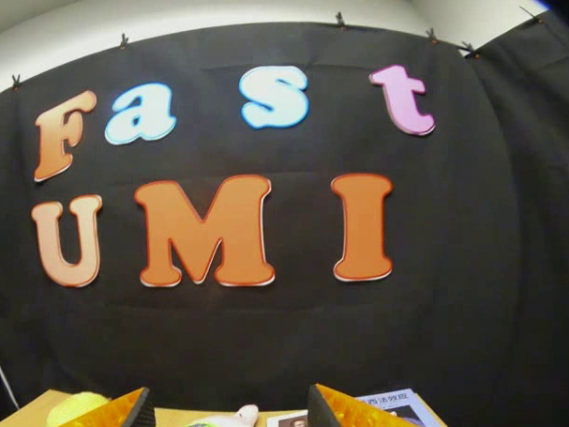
> Locate a yellow ball and estimate the distance from the camera (mm).
(x=74, y=407), 407 mm
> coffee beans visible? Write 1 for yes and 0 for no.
0
